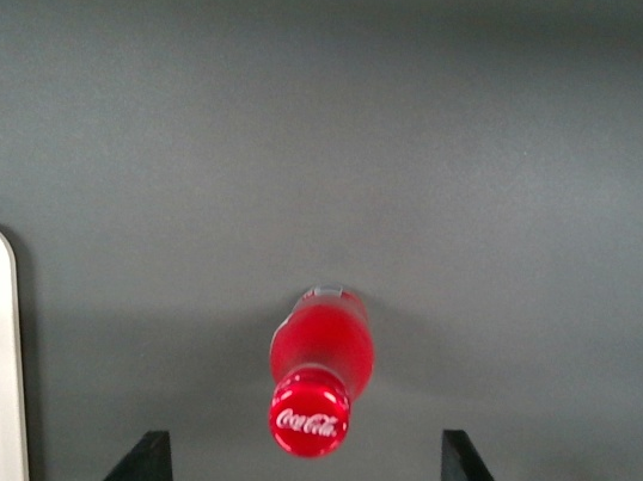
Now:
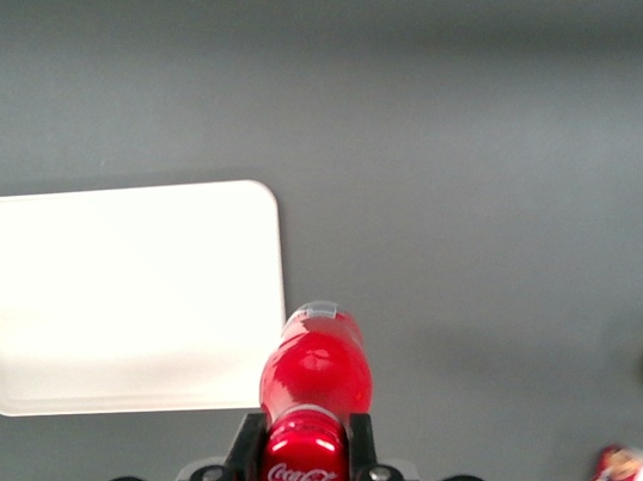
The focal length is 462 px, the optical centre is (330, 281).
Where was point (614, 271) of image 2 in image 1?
[561, 387]
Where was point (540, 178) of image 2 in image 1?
[449, 232]
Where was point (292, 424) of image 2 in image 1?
moved
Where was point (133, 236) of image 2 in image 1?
out of view
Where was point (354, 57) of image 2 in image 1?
[149, 16]
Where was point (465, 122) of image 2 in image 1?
[329, 133]
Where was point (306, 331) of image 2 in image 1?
moved
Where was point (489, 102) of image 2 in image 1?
[370, 103]
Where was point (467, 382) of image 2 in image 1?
out of view
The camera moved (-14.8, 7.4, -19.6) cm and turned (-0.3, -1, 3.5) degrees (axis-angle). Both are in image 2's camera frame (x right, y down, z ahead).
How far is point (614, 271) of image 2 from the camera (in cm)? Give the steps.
Same point in image 1: (561, 387)
Lens distortion: small
With the camera's turn undone = (561, 387) rotated by (0.3, 1, -3.5) degrees = (577, 371)
Shift in y = 371 - 271 = 100 px
Pixels from centre = 371 - 281 = 90 px
Depth = (focal length * move down - pixels from centre * move ahead) / shift = (462 * 7.4 - 90 * (-19.6)) / 100 = (3418.8 - (-1764)) / 100 = 5182.8 / 100 = 51.8 cm
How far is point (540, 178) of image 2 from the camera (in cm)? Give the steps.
Same point in image 1: (449, 232)
Lens distortion: small
With the camera's turn undone = (449, 232) rotated by (0.3, 1, -3.5) degrees = (454, 222)
Shift in x = 454 - 540 = -86 px
Pixels from centre = 454 - 330 = 124 px
Depth = (focal length * move right - pixels from centre * move ahead) / shift = (462 * (-14.8) - 124 * (-19.6)) / (-86) = (-6837.6 - (-2430.4)) / (-86) = -4407.2 / (-86) = 51.2 cm
